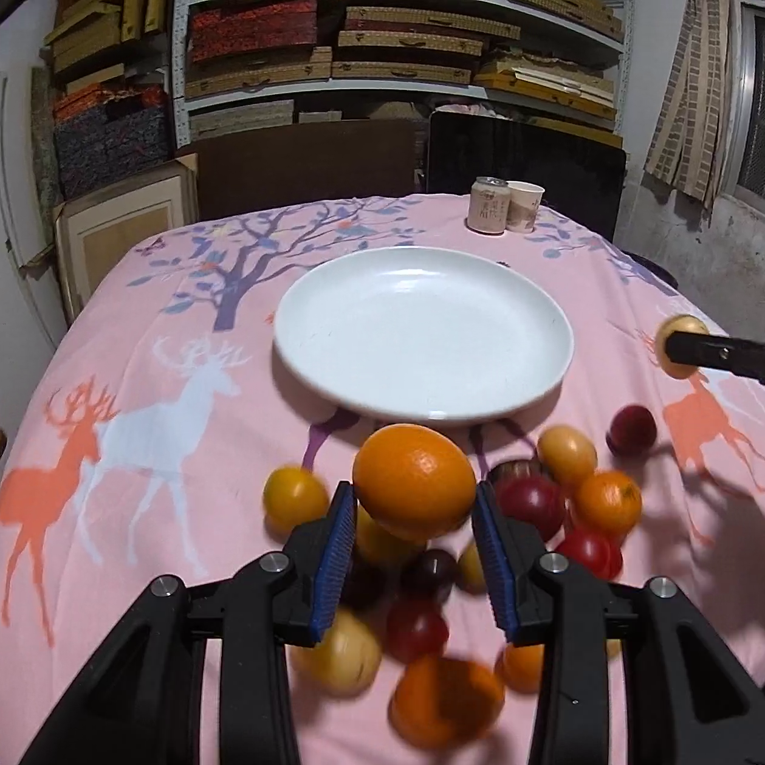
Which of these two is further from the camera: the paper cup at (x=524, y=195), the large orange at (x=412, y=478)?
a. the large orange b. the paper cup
b.
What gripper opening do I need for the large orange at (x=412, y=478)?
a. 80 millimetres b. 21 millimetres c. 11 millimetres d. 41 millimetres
d.
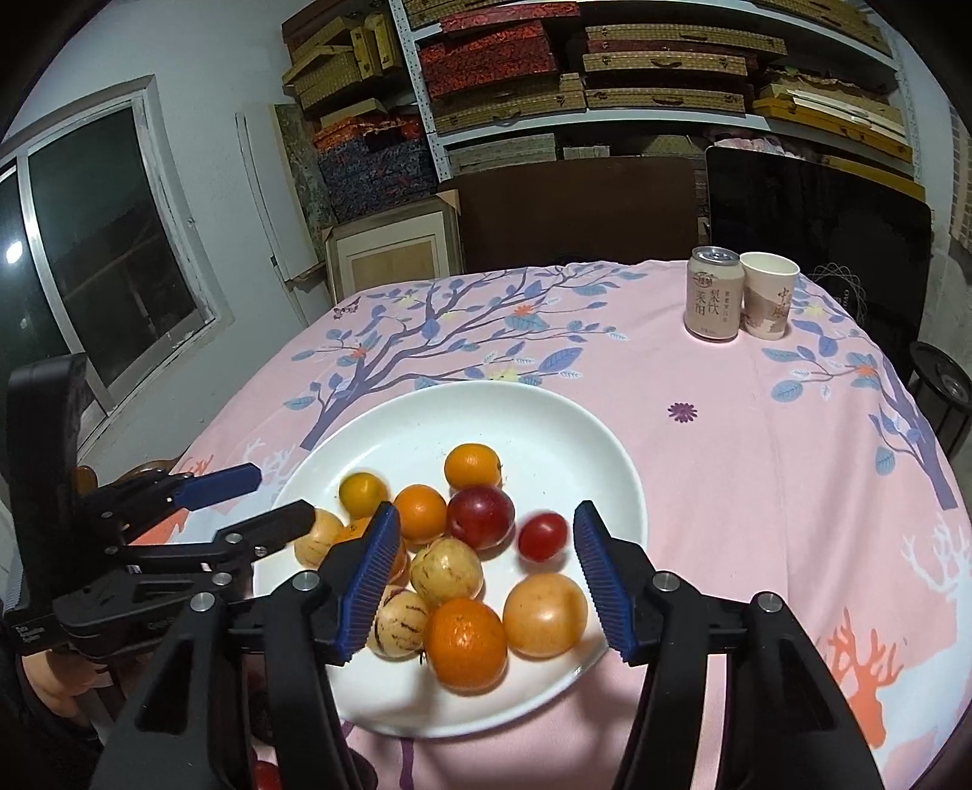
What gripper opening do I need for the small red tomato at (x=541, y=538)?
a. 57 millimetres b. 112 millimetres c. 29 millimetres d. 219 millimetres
c.
